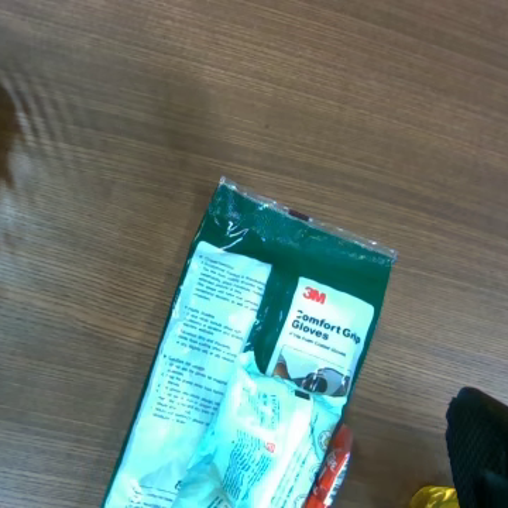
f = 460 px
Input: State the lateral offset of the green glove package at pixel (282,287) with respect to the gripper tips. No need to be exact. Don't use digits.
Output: Right five centimetres.
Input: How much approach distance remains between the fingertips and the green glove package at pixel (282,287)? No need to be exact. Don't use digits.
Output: Nineteen centimetres.
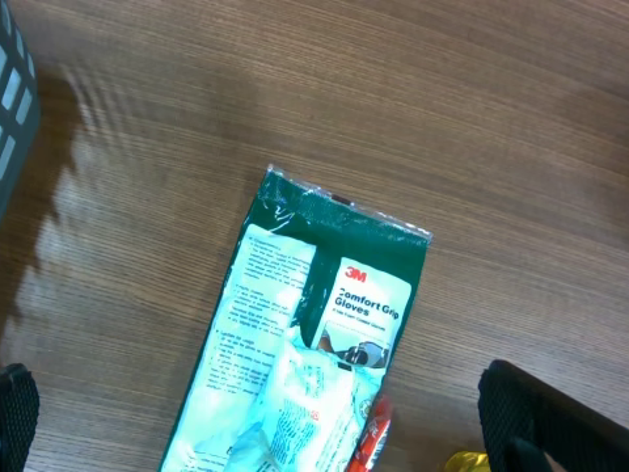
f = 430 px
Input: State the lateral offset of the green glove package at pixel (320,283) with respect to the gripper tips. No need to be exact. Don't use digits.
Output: Right four centimetres.
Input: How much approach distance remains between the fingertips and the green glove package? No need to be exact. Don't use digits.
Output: Eighteen centimetres.
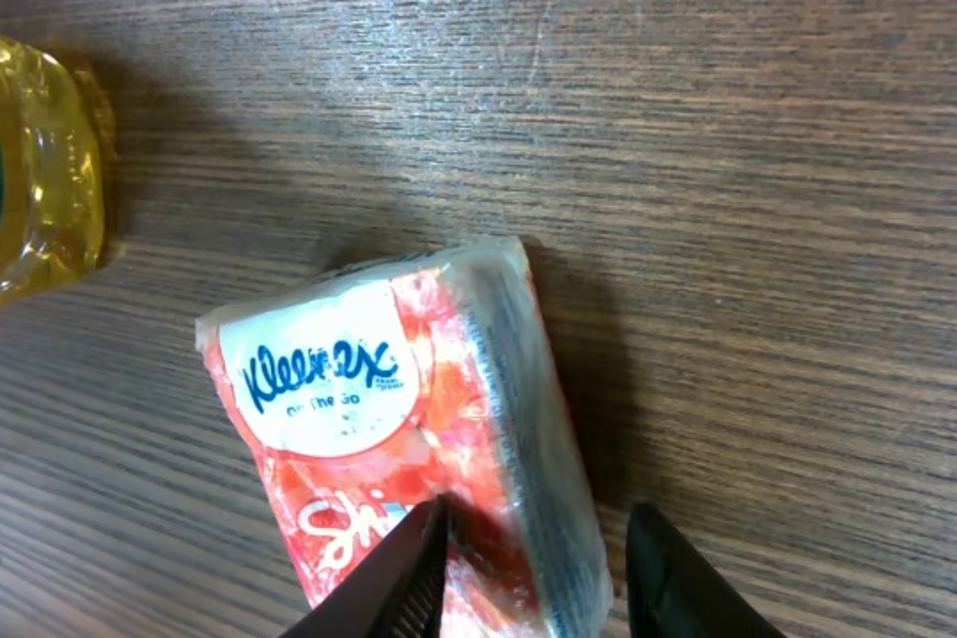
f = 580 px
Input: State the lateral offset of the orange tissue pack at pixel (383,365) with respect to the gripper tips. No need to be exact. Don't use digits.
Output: Left two centimetres.
